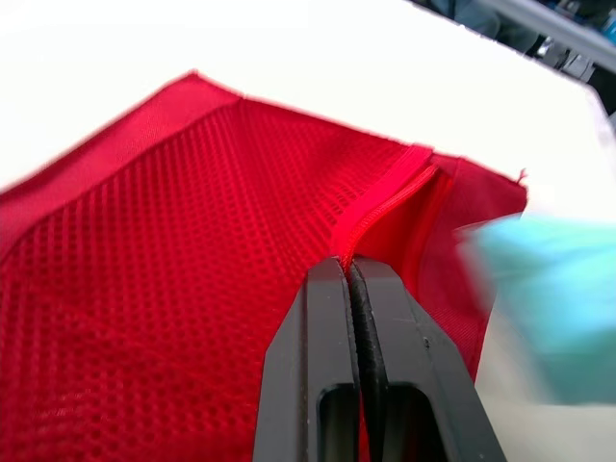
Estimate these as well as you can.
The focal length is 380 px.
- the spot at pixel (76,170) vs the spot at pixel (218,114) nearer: spot at pixel (76,170)
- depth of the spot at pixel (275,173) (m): 0.156
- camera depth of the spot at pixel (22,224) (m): 0.121
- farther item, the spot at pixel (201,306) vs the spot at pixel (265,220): spot at pixel (265,220)
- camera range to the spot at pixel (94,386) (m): 0.096
